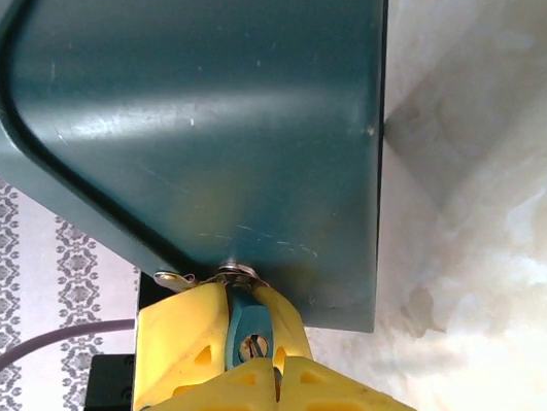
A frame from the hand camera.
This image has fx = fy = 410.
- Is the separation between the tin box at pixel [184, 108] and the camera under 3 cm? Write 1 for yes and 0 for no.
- 0
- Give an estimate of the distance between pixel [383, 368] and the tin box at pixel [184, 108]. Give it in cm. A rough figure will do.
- 27 cm
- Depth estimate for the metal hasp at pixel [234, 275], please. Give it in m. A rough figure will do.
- 0.12 m
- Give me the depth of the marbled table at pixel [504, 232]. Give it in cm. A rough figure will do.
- 16 cm
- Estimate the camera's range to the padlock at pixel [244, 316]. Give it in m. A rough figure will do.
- 0.11 m
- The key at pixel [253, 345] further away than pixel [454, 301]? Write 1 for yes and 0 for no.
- 0
